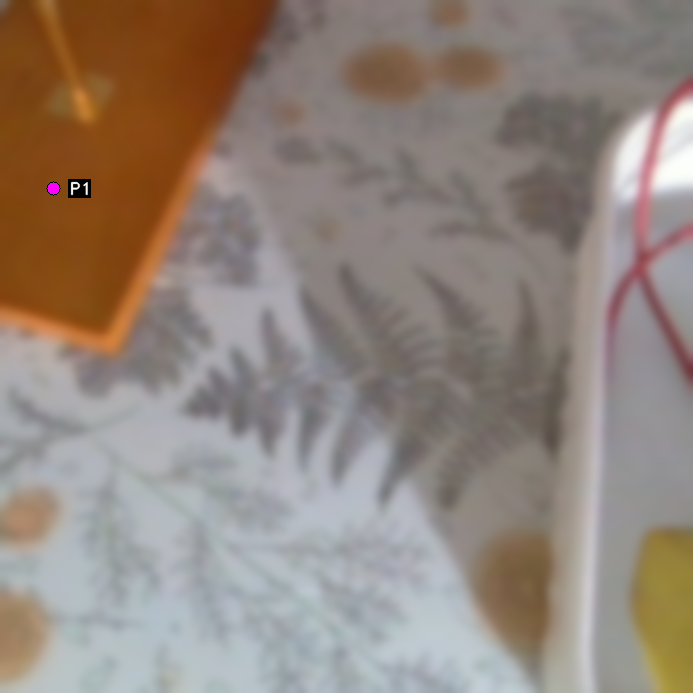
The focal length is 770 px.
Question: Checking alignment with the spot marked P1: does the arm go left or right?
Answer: Going by the photo, left.

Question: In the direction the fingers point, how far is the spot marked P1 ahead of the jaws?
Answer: 23.1 cm along the approach axis.

